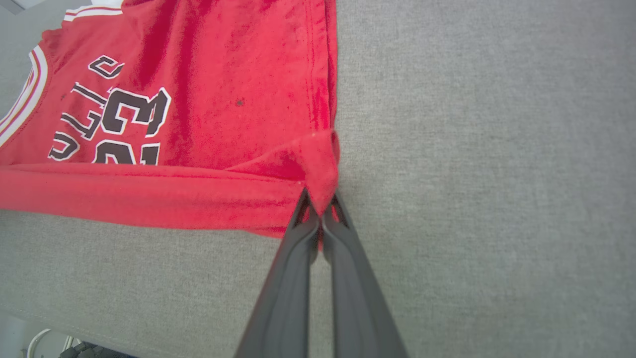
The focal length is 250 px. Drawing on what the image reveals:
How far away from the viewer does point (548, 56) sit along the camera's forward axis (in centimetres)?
17.6

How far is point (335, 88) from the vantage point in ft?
0.632

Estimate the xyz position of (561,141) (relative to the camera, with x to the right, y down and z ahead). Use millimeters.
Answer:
(163, -23, 157)

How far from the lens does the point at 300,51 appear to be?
210 mm

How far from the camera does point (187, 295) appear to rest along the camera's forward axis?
179 mm

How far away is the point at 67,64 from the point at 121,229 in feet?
0.791

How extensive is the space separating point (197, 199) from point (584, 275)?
0.251 meters

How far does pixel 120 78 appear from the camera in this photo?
0.225 metres

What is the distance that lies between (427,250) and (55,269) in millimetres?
311

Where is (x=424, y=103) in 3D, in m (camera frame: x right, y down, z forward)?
(0.078, -0.053, 0.178)

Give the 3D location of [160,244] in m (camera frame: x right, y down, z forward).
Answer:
(-0.123, 0.054, 0.188)

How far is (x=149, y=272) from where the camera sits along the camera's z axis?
0.615 feet

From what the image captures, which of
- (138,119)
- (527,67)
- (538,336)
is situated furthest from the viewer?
(138,119)

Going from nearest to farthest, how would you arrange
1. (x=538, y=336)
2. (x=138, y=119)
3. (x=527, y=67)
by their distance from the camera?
(x=538, y=336) < (x=527, y=67) < (x=138, y=119)

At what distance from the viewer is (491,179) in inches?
6.20

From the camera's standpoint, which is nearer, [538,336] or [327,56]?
[538,336]

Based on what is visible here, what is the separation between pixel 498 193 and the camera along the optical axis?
0.155 meters

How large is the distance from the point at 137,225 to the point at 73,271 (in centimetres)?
8.0

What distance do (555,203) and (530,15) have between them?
0.512 ft

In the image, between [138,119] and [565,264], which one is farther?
[138,119]

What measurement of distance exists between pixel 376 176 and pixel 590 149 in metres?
0.141

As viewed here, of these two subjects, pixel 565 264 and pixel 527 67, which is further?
pixel 527 67

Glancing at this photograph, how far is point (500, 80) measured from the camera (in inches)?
6.88
